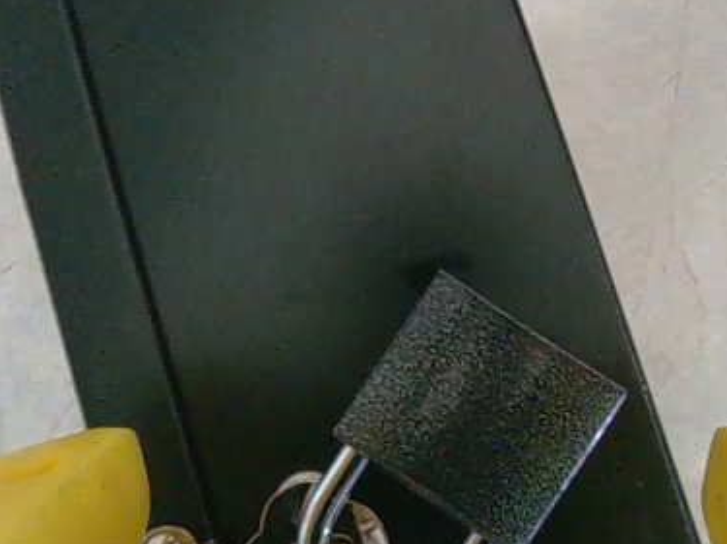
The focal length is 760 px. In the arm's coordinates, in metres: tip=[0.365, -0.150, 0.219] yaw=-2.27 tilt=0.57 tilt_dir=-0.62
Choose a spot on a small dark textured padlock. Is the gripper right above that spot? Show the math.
Small dark textured padlock: at (483, 417)
Spot straight below the gripper: (429, 450)
Error right in the picture ≈ 0.007 m
Error up in the picture ≈ 0.004 m
Picture right, in the arm's axes = (cos(yaw), sin(yaw)) = (cos(-2.27), sin(-2.27)) = (-0.644, -0.765)
Picture up, in the arm's axes = (-sin(yaw), cos(yaw)) = (0.765, -0.644)
Move = error right × picture right + error up × picture up = 0.007 × (-0.644, -0.765) + 0.004 × (0.765, -0.644) = (-0.001, -0.008) m
Goal = tip + move = (0.365, -0.150) + (-0.001, -0.008) = (0.364, -0.158) m
Length of the move = √((-0.001)² + (-0.008)²) = 0.008 m
Lined up (within 0.02 m)? 0.008 < 0.02, so yes
